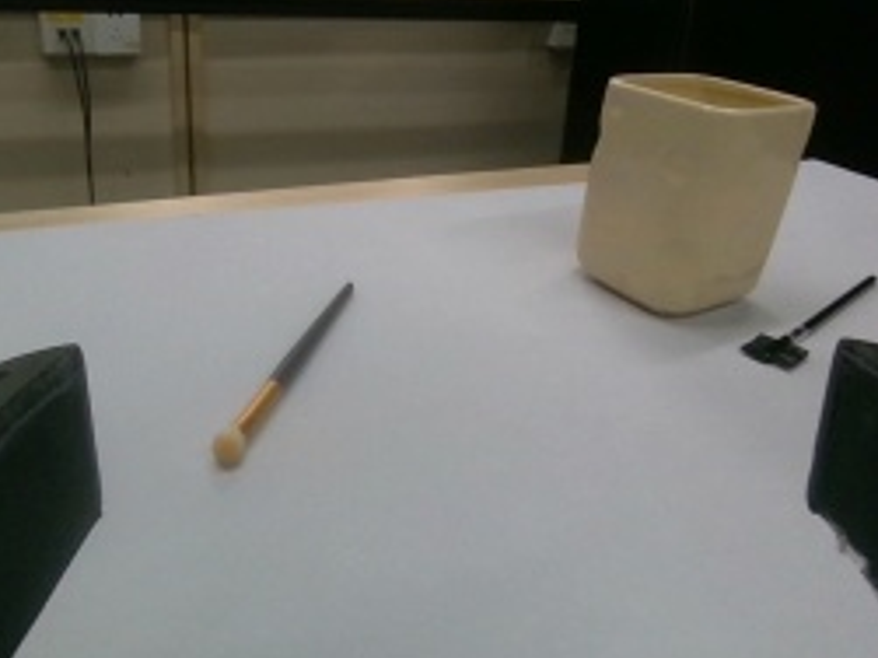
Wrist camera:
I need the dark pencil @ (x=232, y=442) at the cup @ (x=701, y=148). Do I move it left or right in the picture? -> right
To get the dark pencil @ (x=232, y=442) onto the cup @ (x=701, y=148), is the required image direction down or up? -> up
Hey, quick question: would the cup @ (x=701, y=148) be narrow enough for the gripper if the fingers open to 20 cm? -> Yes.
